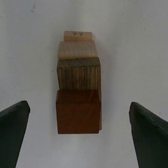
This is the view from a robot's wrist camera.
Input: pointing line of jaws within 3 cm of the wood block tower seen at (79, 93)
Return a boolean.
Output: true
